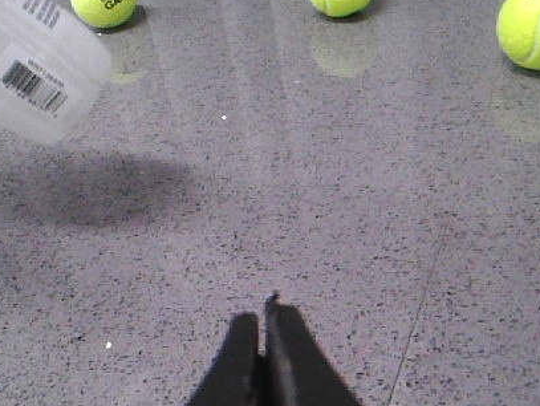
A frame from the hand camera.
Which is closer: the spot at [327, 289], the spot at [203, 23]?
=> The spot at [327, 289]
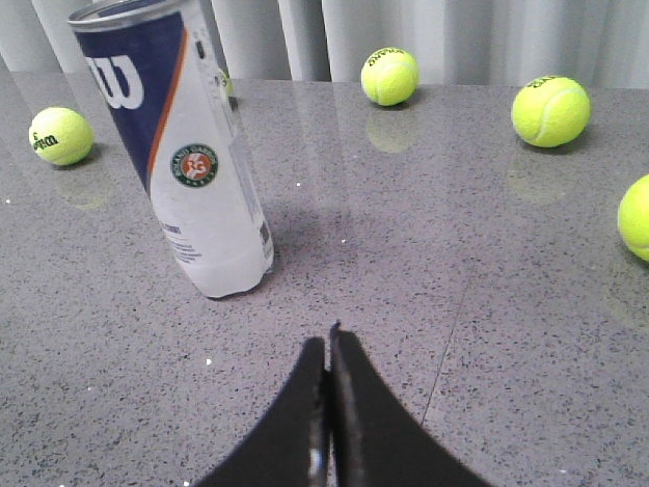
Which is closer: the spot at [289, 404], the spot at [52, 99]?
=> The spot at [289, 404]
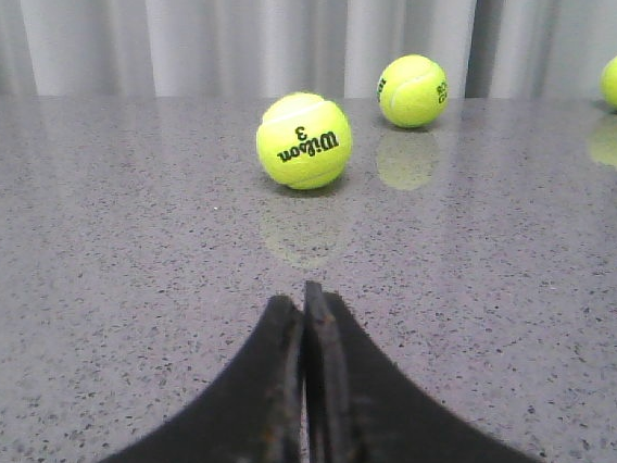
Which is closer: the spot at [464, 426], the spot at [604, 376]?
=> The spot at [464, 426]
